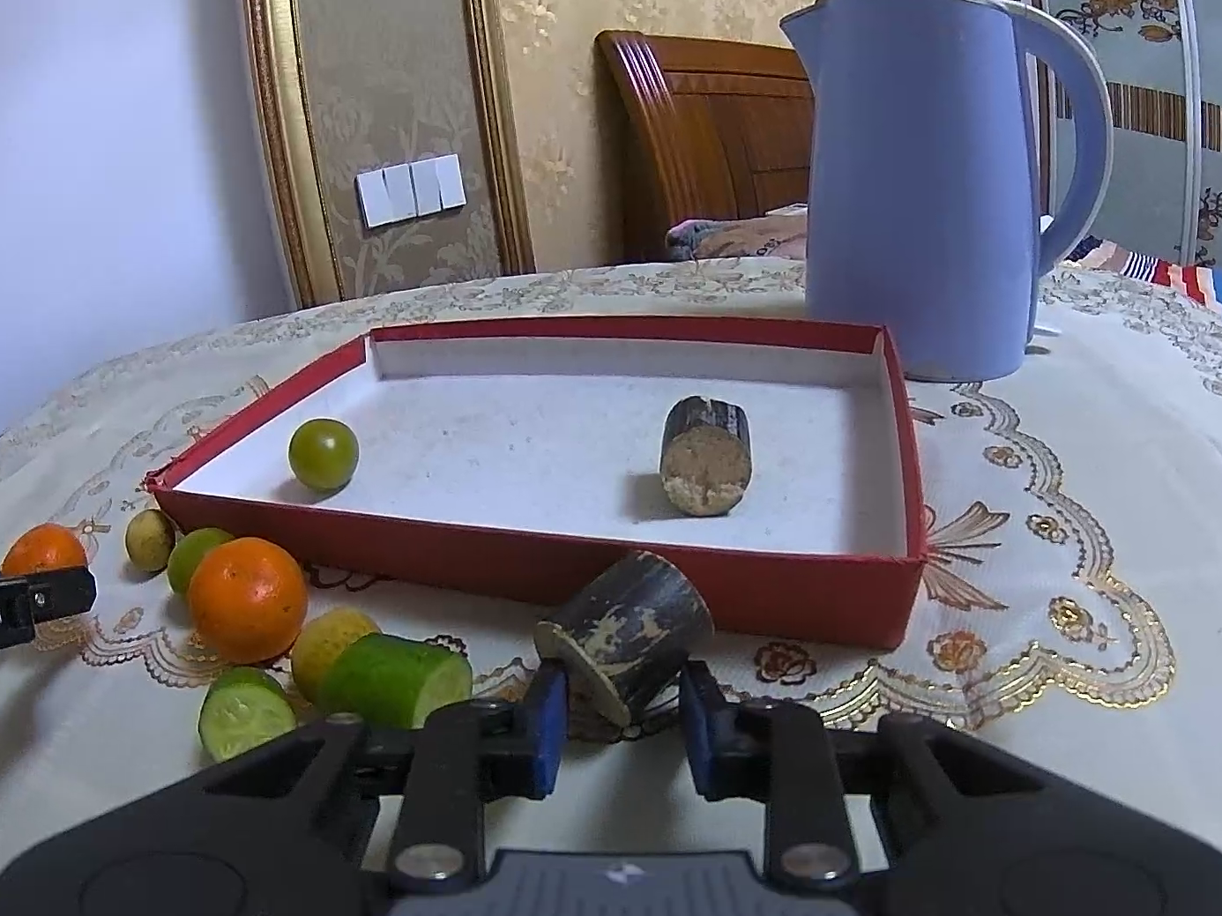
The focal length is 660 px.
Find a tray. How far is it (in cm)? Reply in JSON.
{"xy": [510, 441], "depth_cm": 31.1}
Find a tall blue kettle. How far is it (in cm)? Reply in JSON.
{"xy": [927, 242], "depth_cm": 30.8}
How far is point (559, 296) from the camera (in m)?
0.535
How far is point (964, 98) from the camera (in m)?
0.261
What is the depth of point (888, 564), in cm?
16.0
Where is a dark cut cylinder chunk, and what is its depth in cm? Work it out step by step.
Location: (707, 458)
Edges: (705, 398), (705, 516)
Apparent span = 516 - 398 = 118 px
Real span: about 4.4 cm
Depth = focal length * real span / apparent span = 660 * 4.4 / 118 = 24.6 cm
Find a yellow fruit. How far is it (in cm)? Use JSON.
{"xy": [339, 629], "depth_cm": 17.7}
